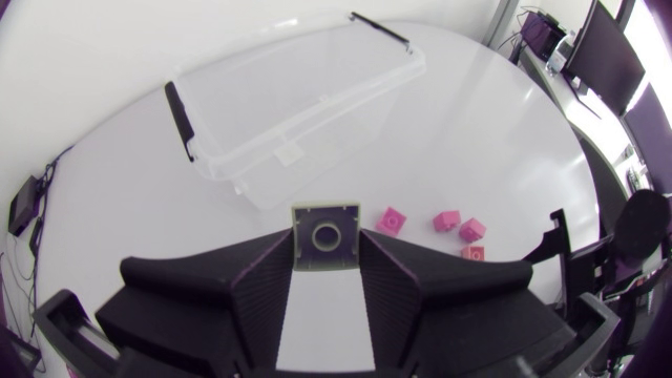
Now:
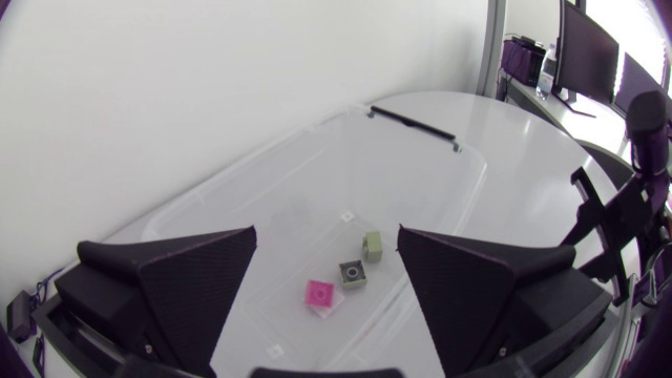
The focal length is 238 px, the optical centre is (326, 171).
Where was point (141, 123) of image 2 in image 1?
[167, 13]
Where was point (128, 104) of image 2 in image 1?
out of view
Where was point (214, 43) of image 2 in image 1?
out of view
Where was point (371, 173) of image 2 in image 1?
[345, 64]
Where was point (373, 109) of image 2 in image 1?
[353, 14]
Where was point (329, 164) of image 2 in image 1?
[312, 50]
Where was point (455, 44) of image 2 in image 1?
out of view
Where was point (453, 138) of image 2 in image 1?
[407, 41]
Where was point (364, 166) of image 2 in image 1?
[341, 57]
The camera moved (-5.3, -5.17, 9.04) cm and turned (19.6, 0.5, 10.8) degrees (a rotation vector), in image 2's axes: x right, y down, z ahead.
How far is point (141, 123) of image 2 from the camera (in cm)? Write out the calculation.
In image 1: (167, 13)
Lens distortion: too large to triangulate
Depth by eye ≈ 33.4 cm
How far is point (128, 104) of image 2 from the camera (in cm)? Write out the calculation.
In image 1: out of view, so can't triangulate
Depth by eye ≈ 30.1 cm
